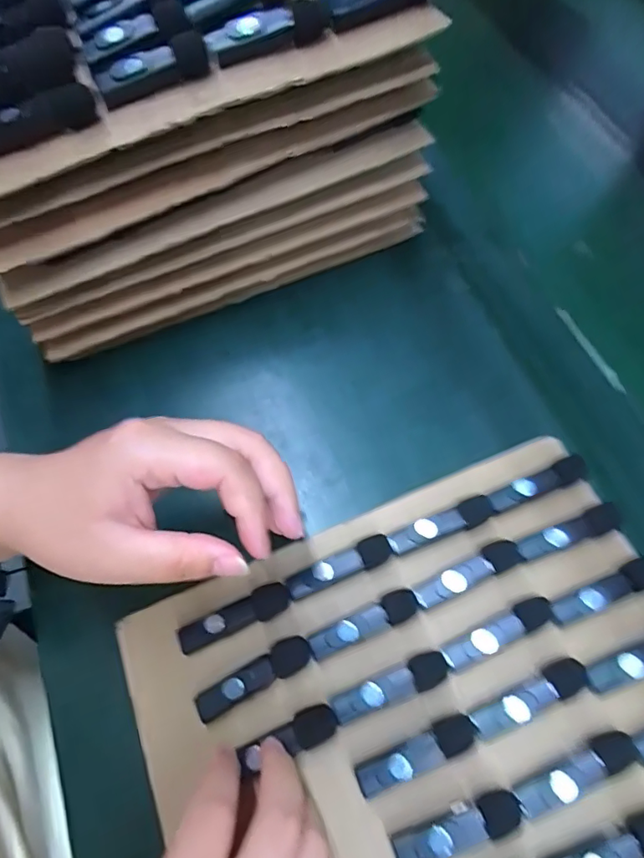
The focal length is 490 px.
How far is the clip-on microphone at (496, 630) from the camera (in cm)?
27.2
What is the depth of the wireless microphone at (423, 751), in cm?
25.2
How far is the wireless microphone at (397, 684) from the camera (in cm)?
26.6
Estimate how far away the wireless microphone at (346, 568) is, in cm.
29.0
